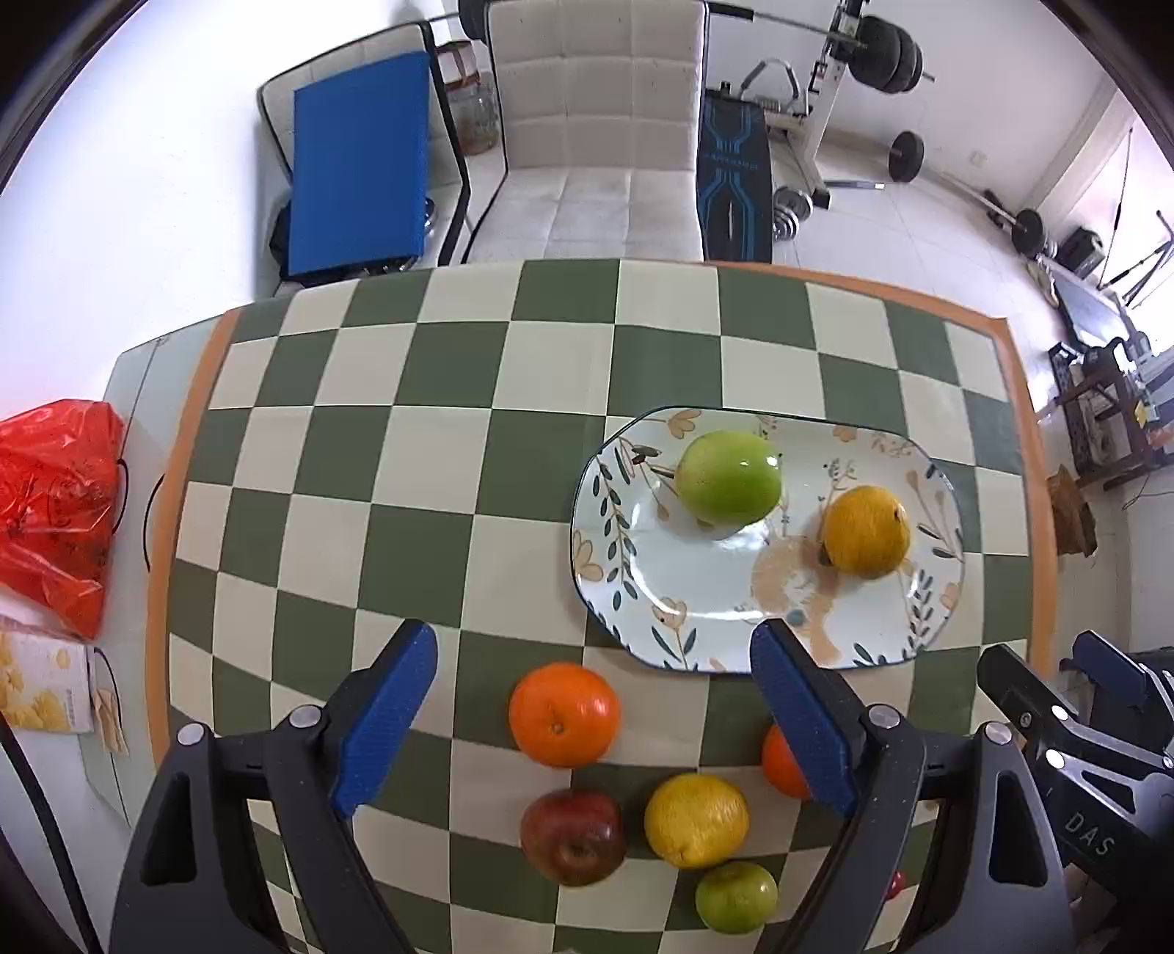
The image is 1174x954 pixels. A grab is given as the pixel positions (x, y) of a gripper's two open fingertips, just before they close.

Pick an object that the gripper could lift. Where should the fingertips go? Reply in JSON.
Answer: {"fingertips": [[629, 840], [760, 787]]}

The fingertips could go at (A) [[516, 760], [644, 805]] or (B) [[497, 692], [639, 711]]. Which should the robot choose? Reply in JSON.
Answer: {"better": "B", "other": "slips"}

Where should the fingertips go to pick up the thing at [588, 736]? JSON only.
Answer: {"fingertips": [[501, 684], [633, 734]]}

